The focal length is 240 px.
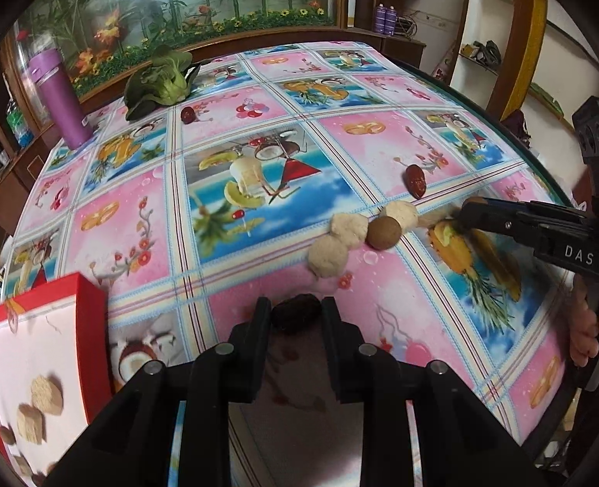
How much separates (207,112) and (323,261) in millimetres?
256

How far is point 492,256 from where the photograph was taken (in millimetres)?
147

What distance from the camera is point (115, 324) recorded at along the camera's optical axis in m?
0.118

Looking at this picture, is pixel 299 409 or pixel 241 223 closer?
pixel 299 409

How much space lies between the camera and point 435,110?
0.911 ft

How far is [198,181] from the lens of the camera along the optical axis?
0.612ft

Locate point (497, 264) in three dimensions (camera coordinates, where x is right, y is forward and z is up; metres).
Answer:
(0.161, 0.143, -0.017)

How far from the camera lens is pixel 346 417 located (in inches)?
3.78

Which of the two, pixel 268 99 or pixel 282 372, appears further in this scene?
pixel 268 99

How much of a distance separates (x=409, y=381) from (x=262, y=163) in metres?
0.189

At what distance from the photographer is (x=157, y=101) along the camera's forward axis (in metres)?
0.272

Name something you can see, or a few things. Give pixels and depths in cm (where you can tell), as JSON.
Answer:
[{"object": "dark wrinkled date", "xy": [296, 318], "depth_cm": 11.8}, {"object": "red box", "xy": [91, 312]}]

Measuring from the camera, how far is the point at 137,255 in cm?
14.8

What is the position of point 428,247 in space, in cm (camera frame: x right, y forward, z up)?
(9.2, 15.2, -0.3)

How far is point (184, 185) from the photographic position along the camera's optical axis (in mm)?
184

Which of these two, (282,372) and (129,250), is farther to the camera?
(129,250)

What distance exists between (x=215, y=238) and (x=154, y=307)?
6.3 cm

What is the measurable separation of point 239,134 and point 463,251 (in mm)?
233
